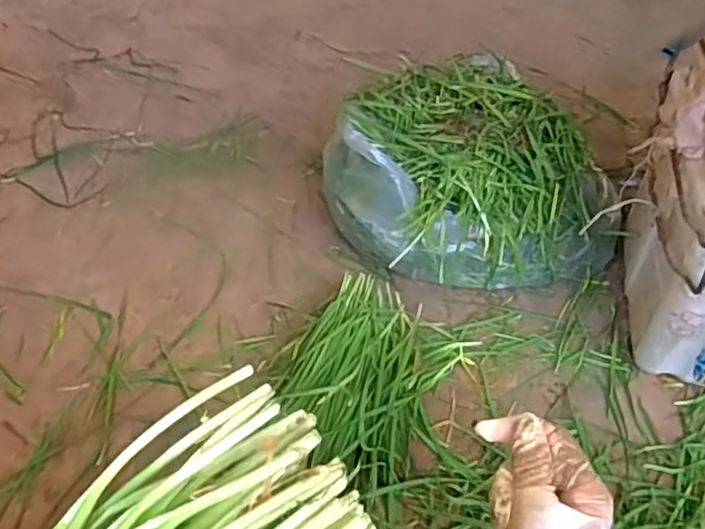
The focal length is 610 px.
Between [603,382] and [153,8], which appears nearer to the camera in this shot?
[603,382]

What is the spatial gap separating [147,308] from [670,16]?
6.659ft

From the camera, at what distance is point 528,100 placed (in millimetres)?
1103

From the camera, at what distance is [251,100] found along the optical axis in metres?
1.539

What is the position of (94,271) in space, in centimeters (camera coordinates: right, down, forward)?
(-46.1, 1.3, 112.7)

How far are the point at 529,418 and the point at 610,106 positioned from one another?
1.458 m

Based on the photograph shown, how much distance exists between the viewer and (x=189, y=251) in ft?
3.854

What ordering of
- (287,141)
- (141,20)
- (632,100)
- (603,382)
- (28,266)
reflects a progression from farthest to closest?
(141,20)
(632,100)
(287,141)
(28,266)
(603,382)

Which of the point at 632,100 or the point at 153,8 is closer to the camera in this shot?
the point at 632,100

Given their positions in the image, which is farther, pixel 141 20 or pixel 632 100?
pixel 141 20

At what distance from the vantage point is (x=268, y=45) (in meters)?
1.703

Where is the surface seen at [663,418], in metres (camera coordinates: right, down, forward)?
(0.501, 0.249, 0.953)

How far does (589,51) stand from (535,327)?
106.5 cm

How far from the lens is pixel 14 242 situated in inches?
45.89

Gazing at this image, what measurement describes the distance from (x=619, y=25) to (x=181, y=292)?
77.10 inches

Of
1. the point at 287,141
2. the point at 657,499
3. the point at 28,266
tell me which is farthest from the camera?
the point at 287,141

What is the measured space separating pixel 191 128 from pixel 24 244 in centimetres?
44.7

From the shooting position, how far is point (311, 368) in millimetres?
943

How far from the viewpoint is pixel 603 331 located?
3.491 ft

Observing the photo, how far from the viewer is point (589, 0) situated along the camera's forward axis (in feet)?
7.375

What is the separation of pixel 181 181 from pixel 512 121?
69.1 cm

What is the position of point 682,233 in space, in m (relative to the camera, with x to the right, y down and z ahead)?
(0.486, -0.046, 0.870)

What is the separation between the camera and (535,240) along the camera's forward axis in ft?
3.471
